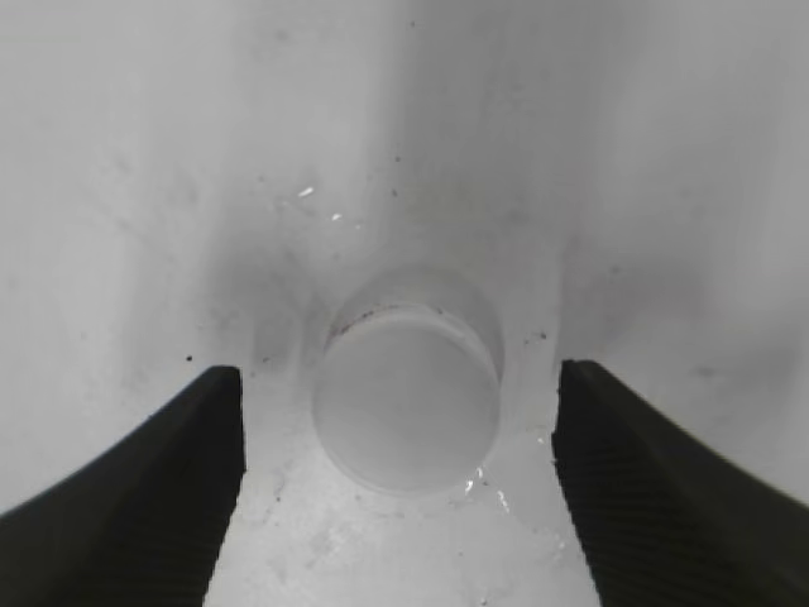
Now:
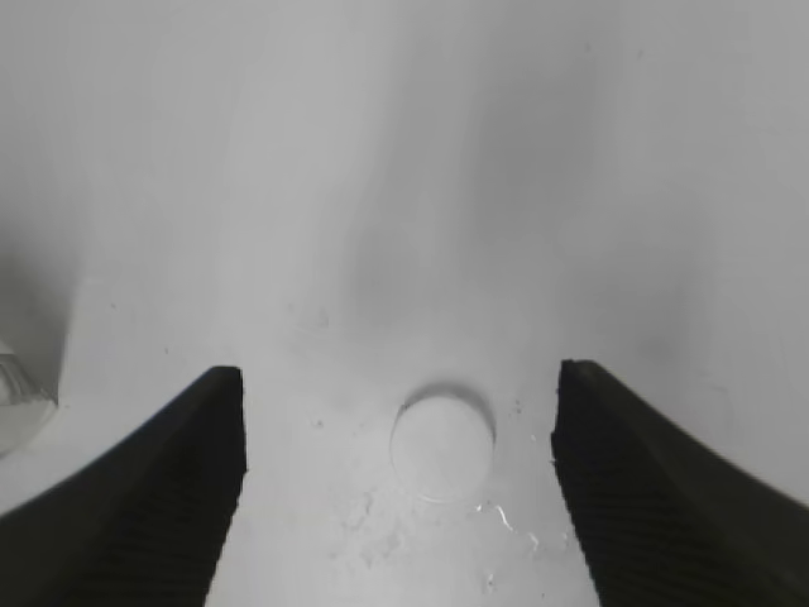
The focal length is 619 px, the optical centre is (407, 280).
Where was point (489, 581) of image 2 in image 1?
[483, 597]
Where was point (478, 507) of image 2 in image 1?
[467, 489]
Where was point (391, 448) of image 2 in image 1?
[320, 398]
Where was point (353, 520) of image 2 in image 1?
[259, 511]
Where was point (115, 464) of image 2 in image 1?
on the gripper
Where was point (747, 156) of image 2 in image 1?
out of view
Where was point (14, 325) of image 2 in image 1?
out of view
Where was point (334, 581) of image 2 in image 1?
[233, 599]
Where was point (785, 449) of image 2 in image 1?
out of view
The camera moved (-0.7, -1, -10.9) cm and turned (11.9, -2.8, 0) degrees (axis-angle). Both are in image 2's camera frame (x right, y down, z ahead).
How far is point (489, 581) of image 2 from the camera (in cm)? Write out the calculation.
Match in image 1: (483, 597)
Lens distortion: small
With the camera's turn undone = (483, 597) rotated by (-11.9, 2.8, 0) degrees = (527, 785)
Disparity in y = 785 - 581 = 204 px
Pixels from centre = 785 - 280 = 505 px
Depth = (focal length * move down - pixels from centre * move ahead) / disparity = (619 * (-1) - 505 * (-10.9)) / 204 = (-619 - (-5504.5)) / 204 = 4885.5 / 204 = 23.9 cm
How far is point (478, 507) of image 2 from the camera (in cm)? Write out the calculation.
Match in image 1: (467, 489)
Lens distortion: small
With the camera's turn undone = (467, 489) rotated by (-11.9, 2.8, 0) degrees = (505, 647)
Disparity in y = 647 - 507 = 140 px
Pixels from centre = 647 - 280 = 367 px
Depth = (focal length * move down - pixels from centre * move ahead) / disparity = (619 * (-1) - 367 * (-10.9)) / 140 = (-619 - (-4000.3)) / 140 = 3381.3 / 140 = 24.2 cm
